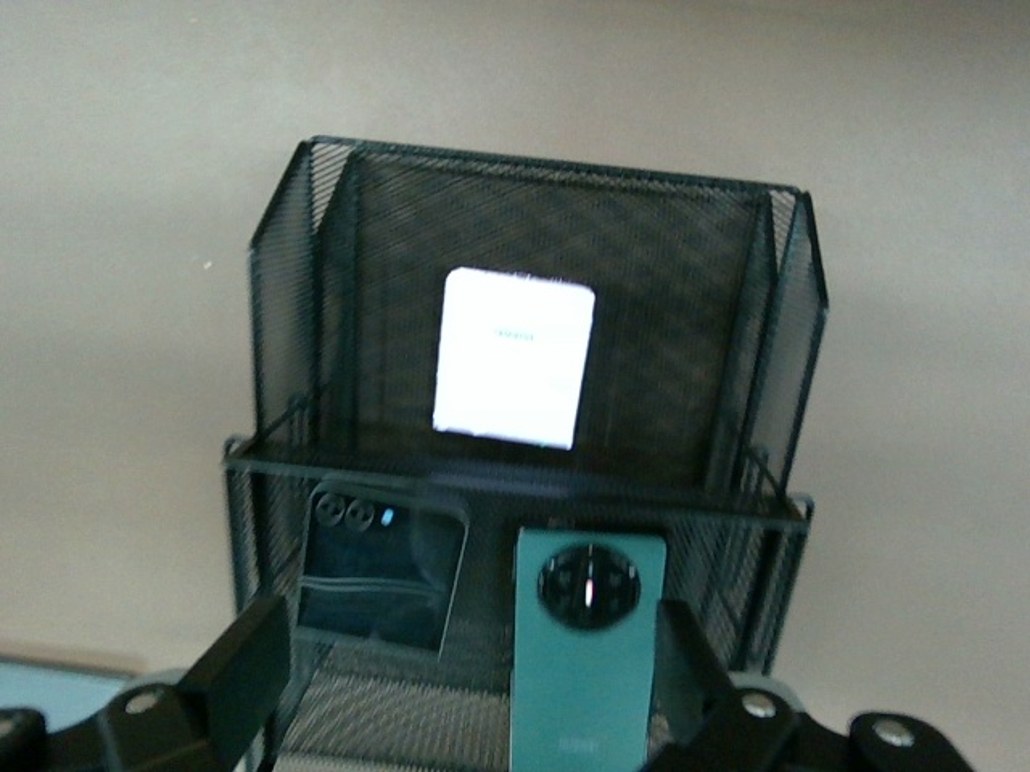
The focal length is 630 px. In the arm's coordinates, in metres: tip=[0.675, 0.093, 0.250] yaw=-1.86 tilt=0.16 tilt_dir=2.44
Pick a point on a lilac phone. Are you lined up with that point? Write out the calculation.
Lilac phone: at (512, 359)
Going straight down, the gripper lands at: (523, 380)
Offset right in the image ≈ -0.007 m
Offset up in the image ≈ 0.014 m
Image right, in the arm's axes = (cos(yaw), sin(yaw)) = (cos(-1.86), sin(-1.86)) = (-0.285, -0.958)
Image up, in the arm's axes = (-sin(yaw), cos(yaw)) = (0.958, -0.285)
Move = offset right · image right + offset up · image up = -0.007 · (-0.285, -0.958) + 0.014 · (0.958, -0.285) = (0.015, 0.003) m
New position = tip + move = (0.675, 0.093) + (0.015, 0.003) = (0.690, 0.096) m
Length of the move = √(0.015² + 0.003²) = 0.015 m
Lined up (within 0.02 m)? 0.015 < 0.02, so yes
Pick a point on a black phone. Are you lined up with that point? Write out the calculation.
Black phone: at (383, 563)
Going straight down, the gripper lands at: (523, 380)
Offset right in the image ≈ -0.060 m
Offset up in the image ≈ -0.057 m
Image right, in the arm's axes = (cos(yaw), sin(yaw)) = (cos(-1.86), sin(-1.86)) = (-0.285, -0.958)
Image up, in the arm's axes = (-sin(yaw), cos(yaw)) = (0.958, -0.285)
Move = offset right · image right + offset up · image up = -0.060 · (-0.285, -0.958) + (-0.057) · (0.958, -0.285) = (-0.038, 0.074) m
New position = tip + move = (0.675, 0.093) + (-0.038, 0.074) = (0.637, 0.167) m
Length of the move = √((-0.038)² + 0.074²) = 0.083 m
Lined up (within 0.02 m)? 0.083 ≥ 0.02, so no
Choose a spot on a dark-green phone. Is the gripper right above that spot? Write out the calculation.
Dark-green phone: at (588, 668)
Going straight down, the gripper lands at: (523, 380)
Offset right in the image ≈ 0.037 m
Offset up in the image ≈ -0.109 m
Image right, in the arm's axes = (cos(yaw), sin(yaw)) = (cos(-1.86), sin(-1.86)) = (-0.285, -0.958)
Image up, in the arm's axes = (-sin(yaw), cos(yaw)) = (0.958, -0.285)
Move = offset right · image right + offset up · image up = 0.037 · (-0.285, -0.958) + (-0.109) · (0.958, -0.285) = (-0.115, -0.004) m
New position = tip + move = (0.675, 0.093) + (-0.115, -0.004) = (0.560, 0.089) m
Length of the move = √((-0.115)² + (-0.004)²) = 0.115 m
Lined up (within 0.02 m)? 0.115 ≥ 0.02, so no
